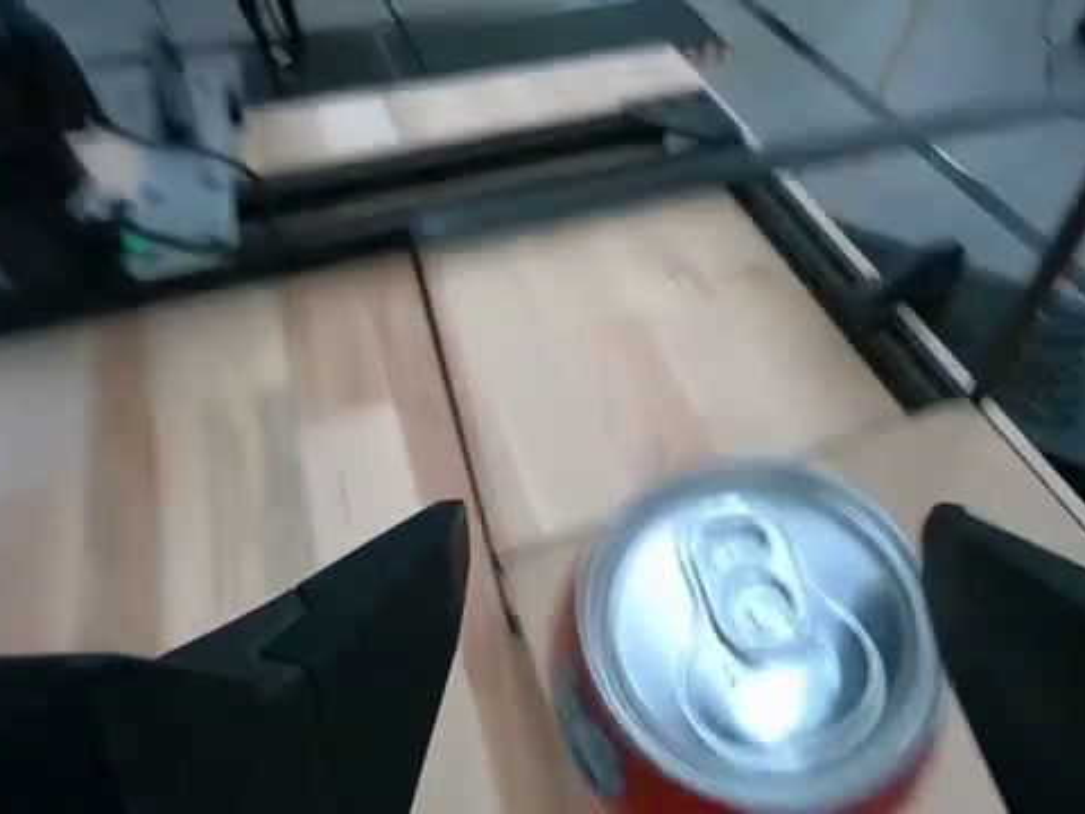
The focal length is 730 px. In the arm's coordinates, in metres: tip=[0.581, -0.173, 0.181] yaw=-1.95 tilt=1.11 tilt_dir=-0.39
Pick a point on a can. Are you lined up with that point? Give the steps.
Can: pixel (751, 611)
Going straight down, the gripper lands at: (694, 594)
Offset right in the picture ≈ 0.009 m
Offset up in the picture ≈ -0.004 m
Picture right, in the arm's axes = (cos(yaw), sin(yaw)) = (cos(-1.95), sin(-1.95)) = (-0.370, -0.929)
Picture up, in the arm's axes = (-sin(yaw), cos(yaw)) = (0.929, -0.370)
Move = offset right · picture right + offset up · picture up = 0.009 · (-0.370, -0.929) + (-0.004) · (0.929, -0.370) = (-0.007, -0.007) m
New position = tip + move = (0.581, -0.173) + (-0.007, -0.007) = (0.574, -0.180) m
Length of the move = √((-0.007)² + (-0.007)²) = 0.010 m
Lined up (within 0.02 m)? 0.010 < 0.02, so yes
